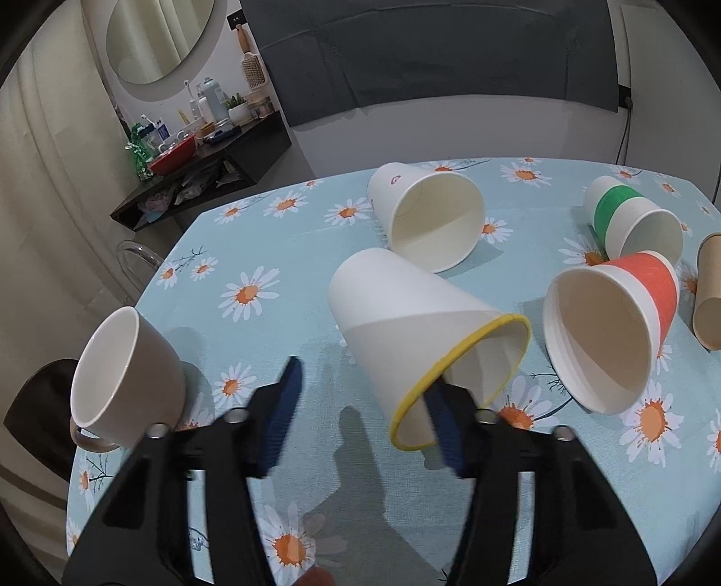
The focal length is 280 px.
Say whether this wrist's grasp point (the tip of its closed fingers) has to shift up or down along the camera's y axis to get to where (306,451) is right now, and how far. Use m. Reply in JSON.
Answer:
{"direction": "down", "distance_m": 0.053}

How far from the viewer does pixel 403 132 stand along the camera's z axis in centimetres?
74.8

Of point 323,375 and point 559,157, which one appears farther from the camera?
point 559,157

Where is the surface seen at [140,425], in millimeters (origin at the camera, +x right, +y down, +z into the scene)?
(-140, 84, 120)

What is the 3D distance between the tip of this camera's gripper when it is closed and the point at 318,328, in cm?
6.8

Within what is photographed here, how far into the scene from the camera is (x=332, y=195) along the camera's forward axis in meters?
0.323

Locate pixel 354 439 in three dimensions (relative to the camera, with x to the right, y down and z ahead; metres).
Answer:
(-0.003, 0.078, 0.134)

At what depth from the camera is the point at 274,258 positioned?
262 mm

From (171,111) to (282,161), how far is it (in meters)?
0.499

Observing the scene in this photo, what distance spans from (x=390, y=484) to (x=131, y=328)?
204 mm

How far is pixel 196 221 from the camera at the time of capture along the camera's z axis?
40.8cm

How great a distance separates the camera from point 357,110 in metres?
0.714

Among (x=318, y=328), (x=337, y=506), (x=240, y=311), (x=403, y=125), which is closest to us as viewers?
(x=337, y=506)

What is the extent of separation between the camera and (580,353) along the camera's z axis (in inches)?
4.70

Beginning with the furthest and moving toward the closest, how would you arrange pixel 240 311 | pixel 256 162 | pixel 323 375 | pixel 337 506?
pixel 256 162 → pixel 240 311 → pixel 323 375 → pixel 337 506

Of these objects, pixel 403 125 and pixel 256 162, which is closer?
pixel 256 162

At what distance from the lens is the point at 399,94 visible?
657 mm

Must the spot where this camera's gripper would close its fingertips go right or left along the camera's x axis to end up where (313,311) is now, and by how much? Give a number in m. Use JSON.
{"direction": "left", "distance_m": 0.034}

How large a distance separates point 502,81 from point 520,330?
84.9 cm

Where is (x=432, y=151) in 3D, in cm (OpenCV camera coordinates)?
(22.9, -45.1, 77.8)

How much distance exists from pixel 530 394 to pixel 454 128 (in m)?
0.833

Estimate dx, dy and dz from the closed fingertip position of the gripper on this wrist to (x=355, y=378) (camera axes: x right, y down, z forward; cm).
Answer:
(-0.3, 1.5, 2.9)

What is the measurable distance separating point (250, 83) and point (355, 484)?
0.989m

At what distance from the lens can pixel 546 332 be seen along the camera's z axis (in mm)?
131

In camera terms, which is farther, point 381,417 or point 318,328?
point 318,328

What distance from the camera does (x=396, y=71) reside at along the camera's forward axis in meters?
0.600

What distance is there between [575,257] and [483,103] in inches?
28.56
